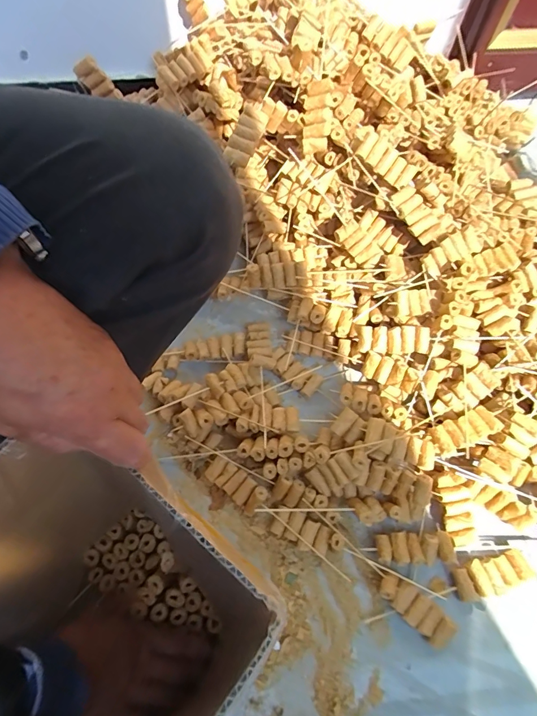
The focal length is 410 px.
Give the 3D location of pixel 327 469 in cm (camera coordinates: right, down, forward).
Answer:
(7.5, 14.6, 53.8)

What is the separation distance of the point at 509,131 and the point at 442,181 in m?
0.441

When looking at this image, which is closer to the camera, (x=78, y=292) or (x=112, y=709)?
(x=78, y=292)

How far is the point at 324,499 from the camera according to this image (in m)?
0.530

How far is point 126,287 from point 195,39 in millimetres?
704

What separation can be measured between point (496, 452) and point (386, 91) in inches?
21.40

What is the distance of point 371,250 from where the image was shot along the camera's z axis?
0.650 m

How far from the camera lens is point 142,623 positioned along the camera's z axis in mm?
411

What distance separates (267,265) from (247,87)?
33.4 cm

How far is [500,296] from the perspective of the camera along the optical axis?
1.990 ft

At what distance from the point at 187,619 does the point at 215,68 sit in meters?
0.824

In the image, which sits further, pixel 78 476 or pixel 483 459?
pixel 483 459

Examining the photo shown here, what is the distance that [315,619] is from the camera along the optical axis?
1.637ft

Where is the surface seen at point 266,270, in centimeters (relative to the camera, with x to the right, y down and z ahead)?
(-0.4, -13.5, 63.5)

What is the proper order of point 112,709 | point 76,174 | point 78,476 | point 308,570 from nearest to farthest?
point 76,174, point 78,476, point 112,709, point 308,570

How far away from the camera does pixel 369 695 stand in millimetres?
469

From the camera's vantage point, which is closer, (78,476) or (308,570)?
(78,476)

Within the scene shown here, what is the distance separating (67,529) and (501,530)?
1.762ft

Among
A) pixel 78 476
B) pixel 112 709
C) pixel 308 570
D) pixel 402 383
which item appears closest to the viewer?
pixel 78 476

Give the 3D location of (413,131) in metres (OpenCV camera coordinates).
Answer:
(0.232, -0.364, 0.670)

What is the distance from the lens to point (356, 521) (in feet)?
1.807

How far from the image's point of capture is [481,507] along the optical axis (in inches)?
22.37

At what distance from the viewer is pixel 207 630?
443mm
